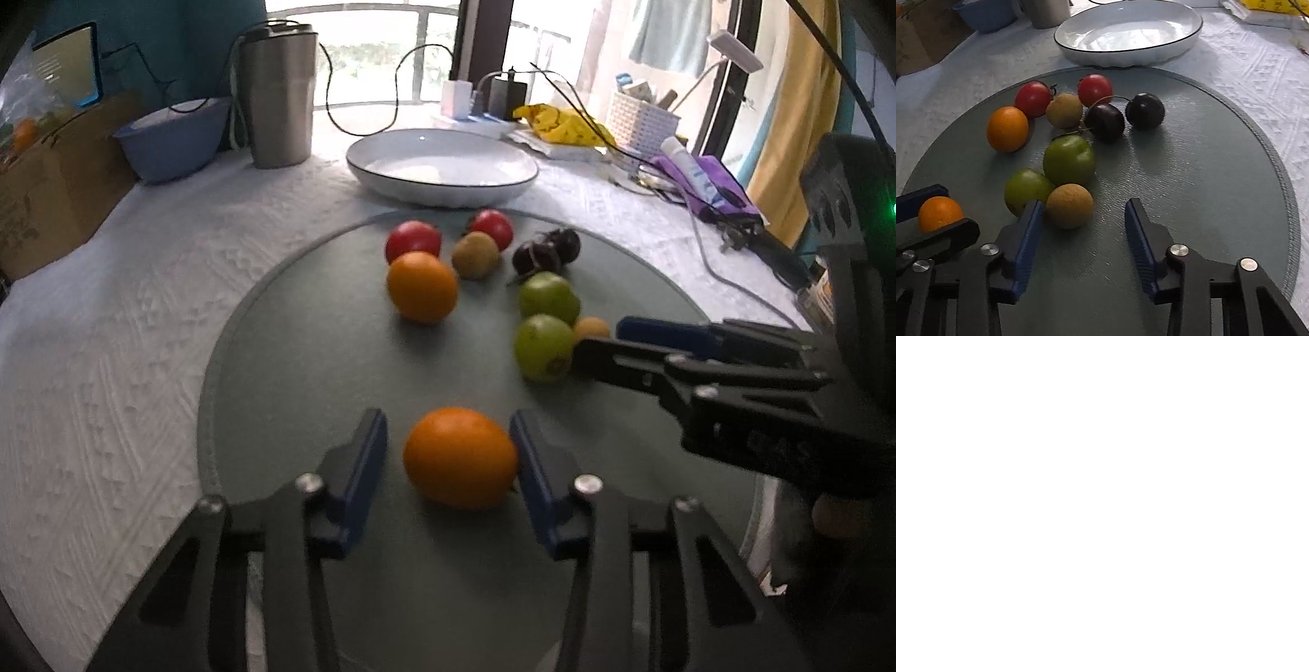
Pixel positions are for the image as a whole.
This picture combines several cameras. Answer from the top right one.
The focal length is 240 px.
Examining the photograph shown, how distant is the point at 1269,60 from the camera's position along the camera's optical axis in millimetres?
194

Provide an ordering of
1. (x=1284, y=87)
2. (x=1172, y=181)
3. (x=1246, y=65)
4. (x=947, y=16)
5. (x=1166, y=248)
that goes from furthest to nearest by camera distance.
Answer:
(x=947, y=16), (x=1246, y=65), (x=1284, y=87), (x=1172, y=181), (x=1166, y=248)

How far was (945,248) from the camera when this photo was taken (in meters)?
0.103

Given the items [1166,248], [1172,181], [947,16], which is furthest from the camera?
[947,16]

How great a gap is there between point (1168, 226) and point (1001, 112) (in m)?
0.137

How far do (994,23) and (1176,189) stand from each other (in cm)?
45.3

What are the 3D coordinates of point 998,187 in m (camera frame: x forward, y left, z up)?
(0.159, 0.073, -0.015)

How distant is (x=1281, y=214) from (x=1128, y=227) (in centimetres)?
9.1

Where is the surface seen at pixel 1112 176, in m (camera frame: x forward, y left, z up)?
(0.149, -0.006, -0.005)

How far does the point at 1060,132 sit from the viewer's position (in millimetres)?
180

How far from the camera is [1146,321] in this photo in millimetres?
96

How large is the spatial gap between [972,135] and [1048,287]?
0.513 ft

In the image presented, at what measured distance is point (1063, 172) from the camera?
13.1 centimetres

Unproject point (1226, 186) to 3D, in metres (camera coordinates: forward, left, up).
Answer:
(0.129, -0.073, -0.012)

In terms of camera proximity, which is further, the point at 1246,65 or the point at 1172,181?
the point at 1246,65

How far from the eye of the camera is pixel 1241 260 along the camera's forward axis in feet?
0.237

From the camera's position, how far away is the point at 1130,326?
0.315 ft

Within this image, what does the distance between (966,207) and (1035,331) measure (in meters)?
0.100

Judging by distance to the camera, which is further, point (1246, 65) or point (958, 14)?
point (958, 14)

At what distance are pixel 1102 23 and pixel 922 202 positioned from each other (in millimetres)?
302

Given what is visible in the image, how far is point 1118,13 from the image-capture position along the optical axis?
28.9cm

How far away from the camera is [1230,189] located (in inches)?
5.00

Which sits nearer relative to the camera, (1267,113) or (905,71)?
(1267,113)
